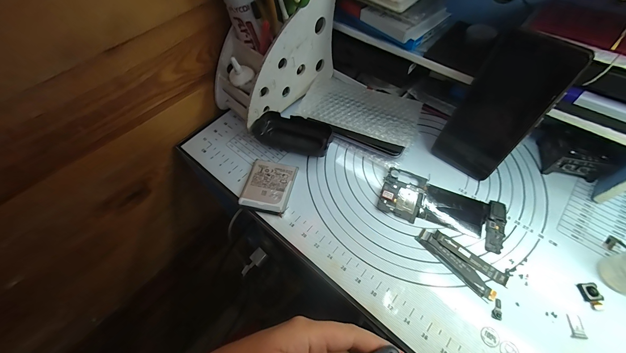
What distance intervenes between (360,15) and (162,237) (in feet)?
1.583

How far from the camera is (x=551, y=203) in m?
0.318

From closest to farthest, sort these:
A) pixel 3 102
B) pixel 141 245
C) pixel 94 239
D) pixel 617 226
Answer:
pixel 3 102 < pixel 617 226 < pixel 94 239 < pixel 141 245

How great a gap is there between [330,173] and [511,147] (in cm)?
21.3

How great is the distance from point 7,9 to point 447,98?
1.556 ft

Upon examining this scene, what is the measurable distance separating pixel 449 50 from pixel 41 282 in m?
0.612

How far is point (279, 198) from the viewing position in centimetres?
33.6

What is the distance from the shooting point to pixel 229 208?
59.1 cm

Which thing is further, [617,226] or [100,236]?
[100,236]

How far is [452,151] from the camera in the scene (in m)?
0.344

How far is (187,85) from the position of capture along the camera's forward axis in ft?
1.167

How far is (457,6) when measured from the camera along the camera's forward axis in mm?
341

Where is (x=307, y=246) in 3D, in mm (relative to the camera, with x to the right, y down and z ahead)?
(-7, 82, 309)

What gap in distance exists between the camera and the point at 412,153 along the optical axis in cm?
36.3

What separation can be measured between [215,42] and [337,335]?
0.366 metres

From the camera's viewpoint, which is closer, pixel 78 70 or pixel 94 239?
pixel 78 70

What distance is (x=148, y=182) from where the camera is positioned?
1.280ft

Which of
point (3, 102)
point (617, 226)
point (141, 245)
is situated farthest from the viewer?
point (141, 245)

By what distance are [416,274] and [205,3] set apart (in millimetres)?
397

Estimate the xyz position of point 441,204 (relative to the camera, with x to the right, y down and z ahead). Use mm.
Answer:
(159, 35, 325)

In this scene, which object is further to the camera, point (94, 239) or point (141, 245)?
point (141, 245)

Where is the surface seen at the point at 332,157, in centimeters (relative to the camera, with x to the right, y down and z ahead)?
(2.8, -2.6, 37.3)

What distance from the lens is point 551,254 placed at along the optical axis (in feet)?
0.945
